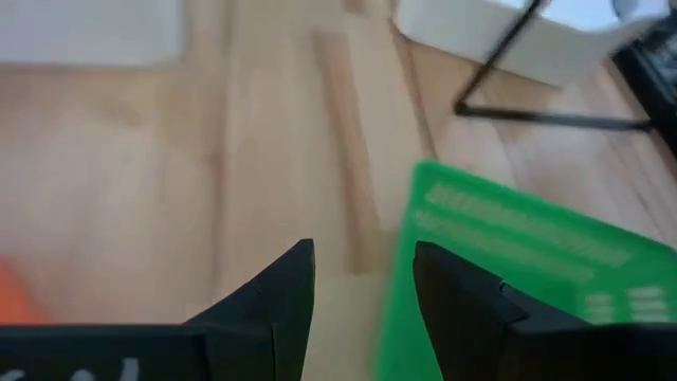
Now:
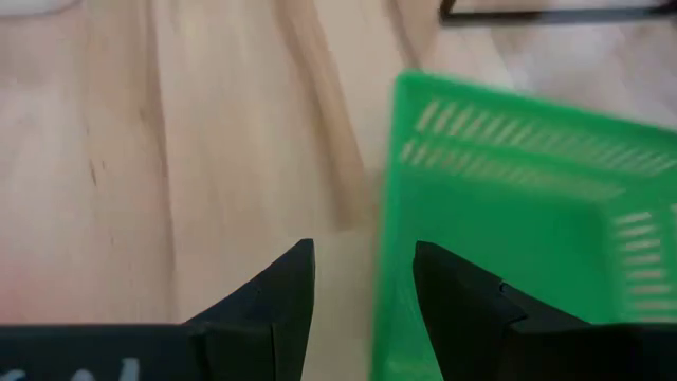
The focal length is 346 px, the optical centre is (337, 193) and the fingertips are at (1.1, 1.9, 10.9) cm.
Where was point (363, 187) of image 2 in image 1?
[378, 242]
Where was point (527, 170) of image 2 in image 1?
[517, 248]
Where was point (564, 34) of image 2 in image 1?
[557, 135]
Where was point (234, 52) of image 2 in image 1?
[286, 114]
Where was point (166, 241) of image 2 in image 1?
[212, 272]
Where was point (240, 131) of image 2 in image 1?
[284, 182]
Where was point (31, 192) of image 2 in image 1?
[111, 215]
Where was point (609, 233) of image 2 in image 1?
[581, 308]
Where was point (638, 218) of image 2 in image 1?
[603, 299]
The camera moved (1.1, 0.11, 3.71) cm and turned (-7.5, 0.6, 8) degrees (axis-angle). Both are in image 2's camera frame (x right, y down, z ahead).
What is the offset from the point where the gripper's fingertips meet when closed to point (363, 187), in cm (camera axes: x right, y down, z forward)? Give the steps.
Match in image 1: (378, 242)
Lens distortion: small, but there's too little parallax to triangulate reliably
Depth ≈ 16.7 cm
Right of the camera = (x - centre x) * depth / focal length = (363 - 337) * 16.7 / 346 = 1.3 cm
Down from the camera = (y - centre y) * depth / focal length = (187 - 193) * 16.7 / 346 = -0.3 cm
From the fingertips = (right, down, depth) - fingertips = (1.3, -0.3, 16.7) - (1.1, 1.9, 10.9) = (0.2, -2.2, 5.8) cm
Would the fingertips close on that exact spot? no
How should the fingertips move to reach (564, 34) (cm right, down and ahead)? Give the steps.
Match in image 1: (557, 135)
Lens distortion: small
Corrected for the turn = (557, 135) rotated by (7.5, -0.6, -8) degrees = (546, 57)
Parallax in y = 57 - 34 = 23 px
Pixels from centre = 57 - 193 = -136 px
Depth = (focal length * move down - pixels from centre * move ahead) / parallax = (346 * 0.11 - (-136) * 3.71) / 23 = (38.06 - (-504.56)) / 23 = 542.62 / 23 = 23.6 cm
Right of the camera ≈ 15.7 cm
Down from the camera ≈ -11.0 cm
From the fingertips = (right, down, depth) - fingertips = (15.7, -11.0, 23.6) - (1.1, 1.9, 10.9) = (14.6, -12.9, 12.7) cm
Would the fingertips close on that exact spot? no
